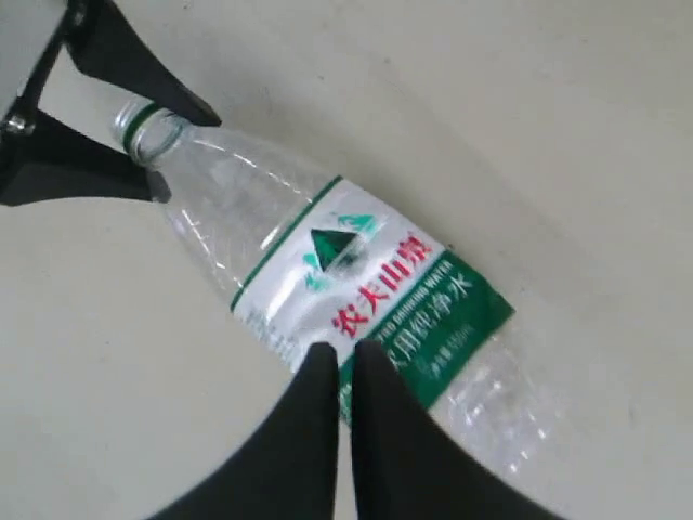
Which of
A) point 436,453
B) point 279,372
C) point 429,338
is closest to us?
point 436,453

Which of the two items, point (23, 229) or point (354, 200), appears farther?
point (23, 229)

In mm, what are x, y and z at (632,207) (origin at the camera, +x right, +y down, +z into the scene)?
(114, -11, 213)

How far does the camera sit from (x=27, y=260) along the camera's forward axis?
1.038 ft

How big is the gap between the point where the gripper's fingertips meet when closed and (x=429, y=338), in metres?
0.078

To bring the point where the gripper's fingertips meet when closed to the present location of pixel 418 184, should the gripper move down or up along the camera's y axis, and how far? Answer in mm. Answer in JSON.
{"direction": "up", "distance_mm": 55}

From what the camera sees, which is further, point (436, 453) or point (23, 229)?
point (23, 229)

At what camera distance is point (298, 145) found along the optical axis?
256 mm

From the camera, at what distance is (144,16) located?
278 mm

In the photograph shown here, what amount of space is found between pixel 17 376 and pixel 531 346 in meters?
0.296

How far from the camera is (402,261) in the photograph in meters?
0.197

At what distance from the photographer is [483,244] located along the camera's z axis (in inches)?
9.14

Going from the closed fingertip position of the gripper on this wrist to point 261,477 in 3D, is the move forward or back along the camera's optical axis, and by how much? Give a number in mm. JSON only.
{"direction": "back", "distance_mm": 53}

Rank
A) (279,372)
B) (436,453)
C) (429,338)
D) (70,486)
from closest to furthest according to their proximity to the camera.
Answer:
1. (436,453)
2. (429,338)
3. (279,372)
4. (70,486)

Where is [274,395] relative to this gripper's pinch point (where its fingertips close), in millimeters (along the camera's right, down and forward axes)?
(-35, 49, 149)

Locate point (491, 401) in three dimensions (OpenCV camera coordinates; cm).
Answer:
(6.4, 7.3, 23.5)

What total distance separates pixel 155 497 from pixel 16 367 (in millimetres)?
118

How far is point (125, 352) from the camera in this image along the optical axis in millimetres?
298

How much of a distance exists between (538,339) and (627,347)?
33 mm

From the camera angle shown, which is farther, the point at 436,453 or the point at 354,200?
the point at 354,200

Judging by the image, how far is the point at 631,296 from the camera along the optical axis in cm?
21.5

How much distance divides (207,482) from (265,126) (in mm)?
213

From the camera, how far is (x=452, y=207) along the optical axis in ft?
0.772

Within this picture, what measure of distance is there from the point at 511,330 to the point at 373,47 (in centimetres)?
14.0

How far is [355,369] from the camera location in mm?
101

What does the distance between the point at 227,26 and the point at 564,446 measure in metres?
0.246

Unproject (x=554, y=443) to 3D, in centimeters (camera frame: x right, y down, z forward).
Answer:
(8.9, 8.8, 22.8)
